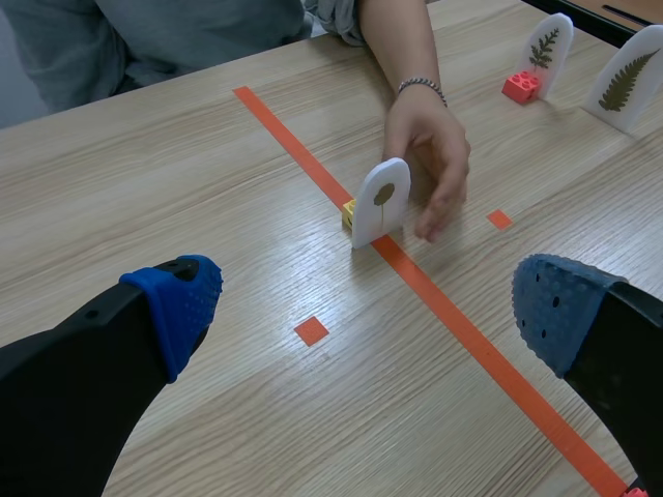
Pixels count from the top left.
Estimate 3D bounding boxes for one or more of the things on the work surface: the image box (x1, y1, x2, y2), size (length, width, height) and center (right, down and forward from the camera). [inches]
1. white plant card: [352, 158, 411, 248], [2.0, 0.6, 3.1], [1.6, -1.3, 13.2] in

